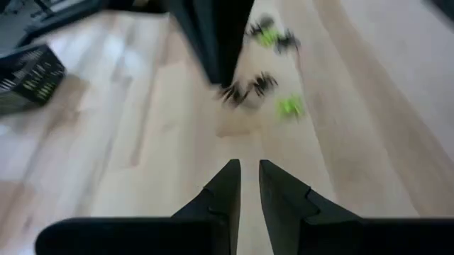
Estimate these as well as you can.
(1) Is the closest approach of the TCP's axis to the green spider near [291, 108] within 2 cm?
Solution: No
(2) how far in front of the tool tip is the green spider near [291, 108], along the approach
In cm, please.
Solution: 10.8
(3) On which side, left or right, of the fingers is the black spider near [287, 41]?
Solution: right
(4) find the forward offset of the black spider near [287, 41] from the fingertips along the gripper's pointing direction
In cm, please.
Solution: 18.8
